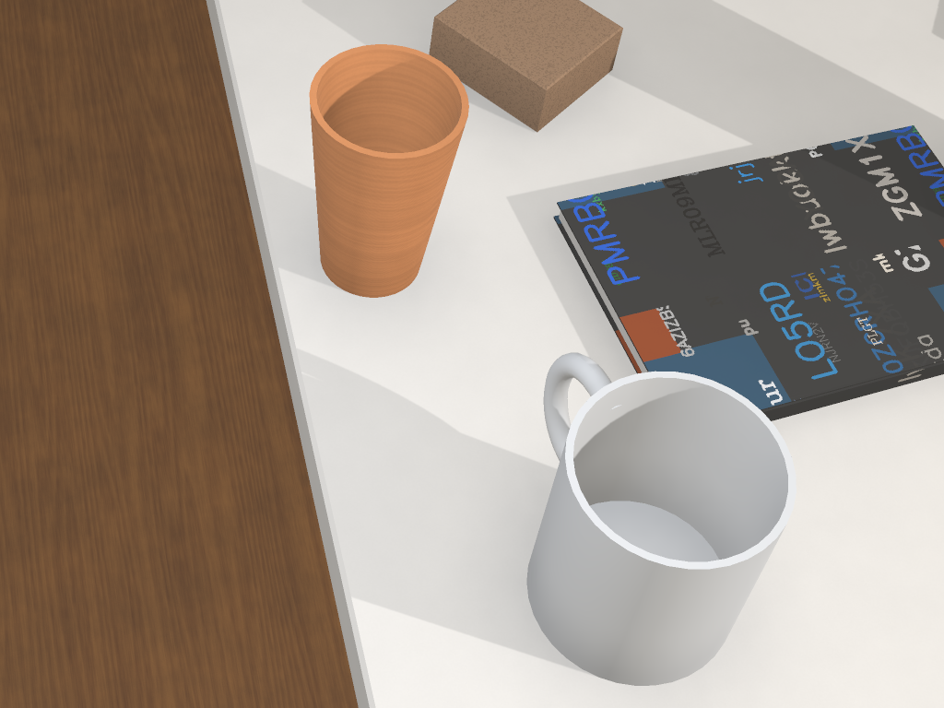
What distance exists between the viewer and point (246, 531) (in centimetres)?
168.7

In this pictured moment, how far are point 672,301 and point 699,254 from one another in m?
0.033

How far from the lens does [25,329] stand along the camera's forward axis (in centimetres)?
180.0

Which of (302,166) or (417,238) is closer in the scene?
(417,238)

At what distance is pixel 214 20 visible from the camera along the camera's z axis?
88.3 centimetres

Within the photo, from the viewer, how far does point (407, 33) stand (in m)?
0.873

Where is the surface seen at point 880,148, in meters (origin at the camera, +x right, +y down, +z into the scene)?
(0.205, -0.103, 0.849)

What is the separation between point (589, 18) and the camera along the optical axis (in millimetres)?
851

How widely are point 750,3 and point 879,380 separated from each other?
0.855 ft

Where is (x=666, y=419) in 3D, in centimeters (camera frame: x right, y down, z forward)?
(7.6, 2.6, 66.4)

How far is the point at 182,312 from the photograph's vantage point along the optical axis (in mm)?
1839

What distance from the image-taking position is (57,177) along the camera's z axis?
193.2cm

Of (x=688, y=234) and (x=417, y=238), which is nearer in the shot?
(x=417, y=238)

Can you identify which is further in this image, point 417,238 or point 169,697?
point 169,697

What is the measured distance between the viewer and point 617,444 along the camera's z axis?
2.213 feet

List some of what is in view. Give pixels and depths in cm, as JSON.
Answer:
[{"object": "box", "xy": [526, 53], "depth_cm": 83.0}, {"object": "cup", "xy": [376, 187], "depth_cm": 69.6}]

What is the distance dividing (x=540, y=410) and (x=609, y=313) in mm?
65

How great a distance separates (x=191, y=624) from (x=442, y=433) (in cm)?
95.5
